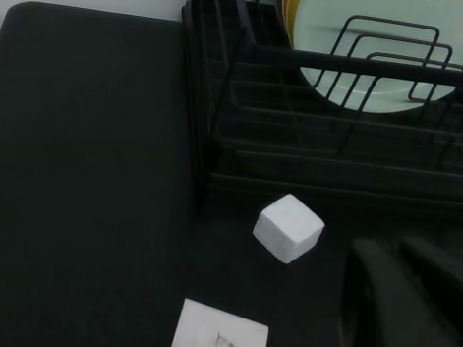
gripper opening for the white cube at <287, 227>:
0.043m.
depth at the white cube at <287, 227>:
0.435m.
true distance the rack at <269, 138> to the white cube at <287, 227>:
0.115m.
